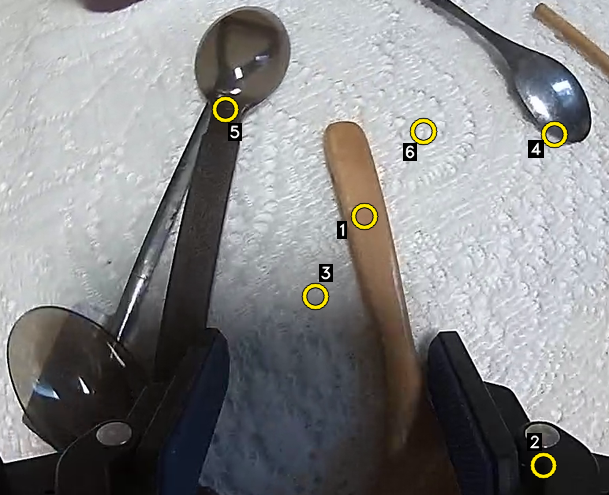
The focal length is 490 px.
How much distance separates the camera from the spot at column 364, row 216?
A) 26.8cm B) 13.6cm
B
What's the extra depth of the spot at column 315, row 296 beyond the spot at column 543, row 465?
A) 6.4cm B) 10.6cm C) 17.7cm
A
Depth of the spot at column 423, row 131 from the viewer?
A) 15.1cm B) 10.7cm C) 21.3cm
A
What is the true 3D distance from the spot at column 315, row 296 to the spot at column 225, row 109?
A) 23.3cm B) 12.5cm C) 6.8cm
C
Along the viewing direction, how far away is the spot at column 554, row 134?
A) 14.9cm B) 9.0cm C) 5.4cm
A
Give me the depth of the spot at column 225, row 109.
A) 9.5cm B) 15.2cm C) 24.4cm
B
